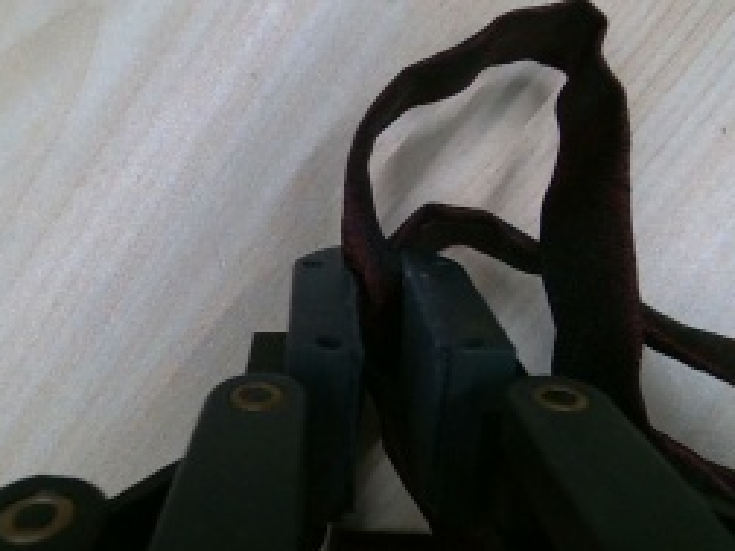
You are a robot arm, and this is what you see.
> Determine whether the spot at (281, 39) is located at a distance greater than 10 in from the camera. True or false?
False
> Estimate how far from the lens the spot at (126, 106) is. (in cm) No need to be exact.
12 cm
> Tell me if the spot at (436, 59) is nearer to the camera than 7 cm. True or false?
False
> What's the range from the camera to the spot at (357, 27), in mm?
117 mm
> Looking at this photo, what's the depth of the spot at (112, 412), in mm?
112 mm
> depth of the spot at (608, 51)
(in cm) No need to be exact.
12 cm
